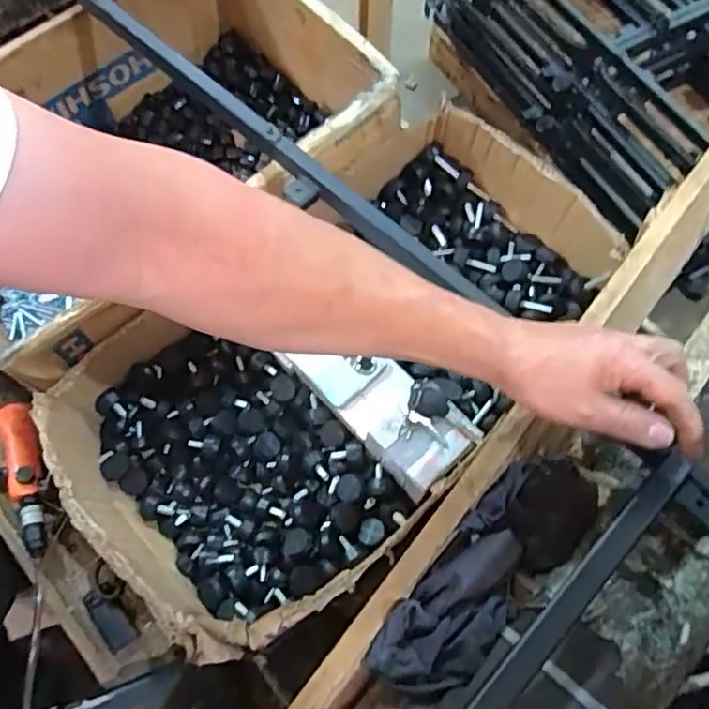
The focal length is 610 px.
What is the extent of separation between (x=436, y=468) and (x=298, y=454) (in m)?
0.157

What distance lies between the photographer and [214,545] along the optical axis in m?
0.612

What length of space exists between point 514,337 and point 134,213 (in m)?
0.258

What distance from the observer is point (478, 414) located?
0.659 metres

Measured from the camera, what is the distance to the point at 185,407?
0.666m

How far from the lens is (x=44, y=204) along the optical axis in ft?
0.969

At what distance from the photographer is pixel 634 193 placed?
136.2 centimetres

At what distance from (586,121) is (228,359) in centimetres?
108.0

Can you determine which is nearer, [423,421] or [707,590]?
[707,590]

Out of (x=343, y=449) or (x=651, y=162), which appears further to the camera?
(x=651, y=162)

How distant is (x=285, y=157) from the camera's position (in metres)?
0.581

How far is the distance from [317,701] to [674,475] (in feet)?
1.028

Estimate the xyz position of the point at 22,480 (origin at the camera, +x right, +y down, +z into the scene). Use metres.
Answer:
(-0.374, 0.142, 0.684)

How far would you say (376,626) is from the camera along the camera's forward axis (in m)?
0.463

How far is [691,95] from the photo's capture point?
1561 mm

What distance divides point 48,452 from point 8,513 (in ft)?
0.669

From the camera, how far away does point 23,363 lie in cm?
56.6

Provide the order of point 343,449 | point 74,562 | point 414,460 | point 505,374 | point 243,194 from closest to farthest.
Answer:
point 243,194 → point 505,374 → point 414,460 → point 343,449 → point 74,562

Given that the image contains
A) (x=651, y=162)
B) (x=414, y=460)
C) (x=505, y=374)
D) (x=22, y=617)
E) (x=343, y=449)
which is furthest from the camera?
(x=651, y=162)

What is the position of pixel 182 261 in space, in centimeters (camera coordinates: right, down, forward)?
(-9.8, -5.3, 34.4)

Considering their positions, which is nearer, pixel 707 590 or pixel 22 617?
pixel 707 590

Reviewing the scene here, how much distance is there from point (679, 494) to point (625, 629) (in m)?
0.108

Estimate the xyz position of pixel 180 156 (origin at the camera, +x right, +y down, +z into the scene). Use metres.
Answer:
(-0.101, -0.115, 0.352)
